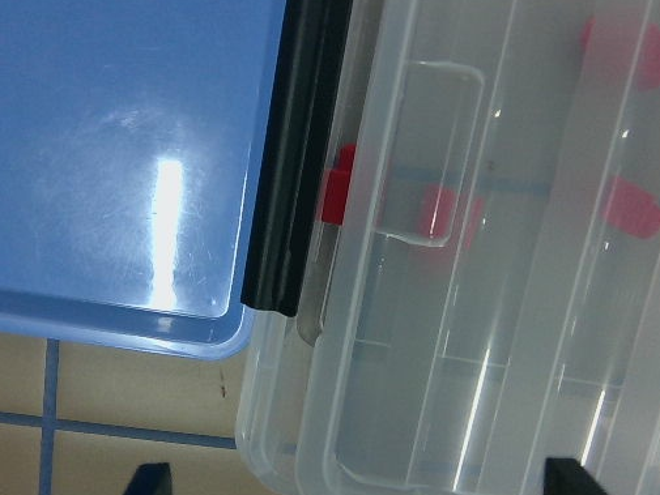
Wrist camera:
**Tell me the distance from the viewpoint to point (298, 11).**
The camera sees point (298, 11) at a depth of 26.5 cm.

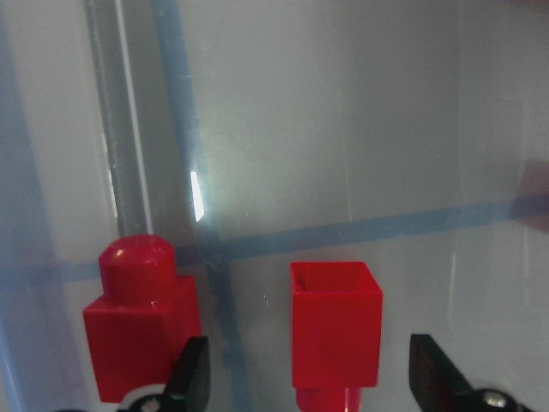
**Tell me the distance from the viewpoint to point (485, 281).**
The camera sees point (485, 281) at a depth of 17.7 cm.

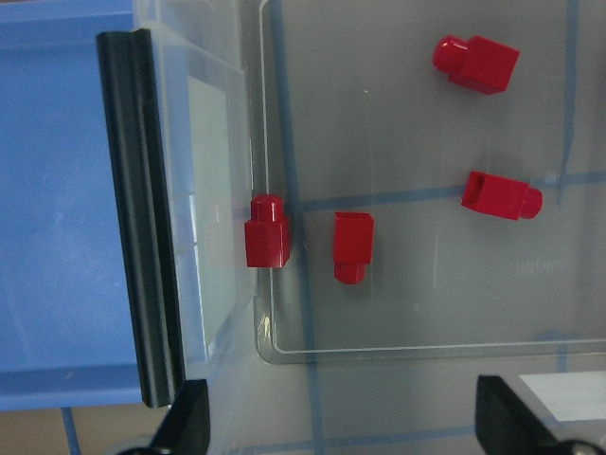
**Tell me the distance from the viewpoint to point (506, 75).**
The camera sees point (506, 75) at a depth of 33.4 cm.

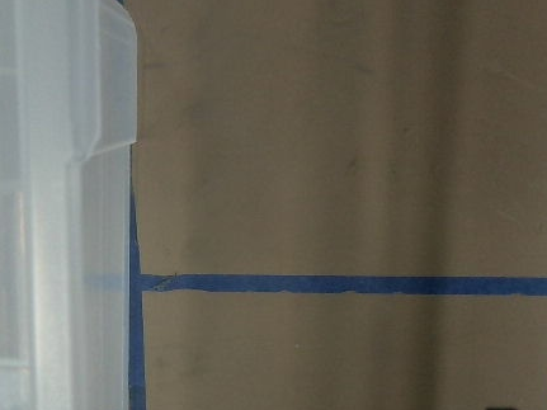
**Tell me the distance from the viewpoint to point (292, 297).**
The camera sees point (292, 297) at a depth of 32.5 cm.

